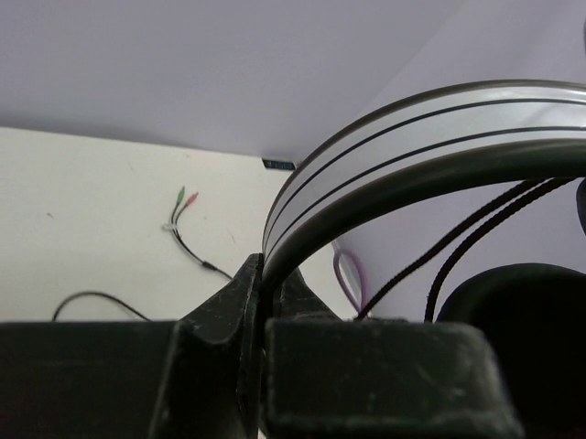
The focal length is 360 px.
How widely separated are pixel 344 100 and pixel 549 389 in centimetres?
79.4

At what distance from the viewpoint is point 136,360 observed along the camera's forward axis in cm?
3.3

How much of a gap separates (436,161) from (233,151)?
2.684 feet

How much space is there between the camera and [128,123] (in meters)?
0.678

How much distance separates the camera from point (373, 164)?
89 mm

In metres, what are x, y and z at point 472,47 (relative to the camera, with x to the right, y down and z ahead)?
(0.370, -0.350, 0.707)

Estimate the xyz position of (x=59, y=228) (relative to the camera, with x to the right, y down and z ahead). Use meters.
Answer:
(-0.348, 0.008, 0.548)

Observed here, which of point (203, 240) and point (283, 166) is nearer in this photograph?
point (203, 240)

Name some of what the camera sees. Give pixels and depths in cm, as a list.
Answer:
- white headband (412, 137): 8.8 cm

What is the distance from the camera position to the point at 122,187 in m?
0.647

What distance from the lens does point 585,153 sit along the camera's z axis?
7.3cm

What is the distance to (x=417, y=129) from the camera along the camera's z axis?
8.9cm

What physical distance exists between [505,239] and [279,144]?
1.785ft

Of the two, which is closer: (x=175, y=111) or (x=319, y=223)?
(x=319, y=223)

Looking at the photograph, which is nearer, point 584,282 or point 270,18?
point 584,282

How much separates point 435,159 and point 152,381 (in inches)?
2.79

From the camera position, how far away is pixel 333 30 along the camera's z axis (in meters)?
0.664

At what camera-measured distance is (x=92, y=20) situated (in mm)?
497
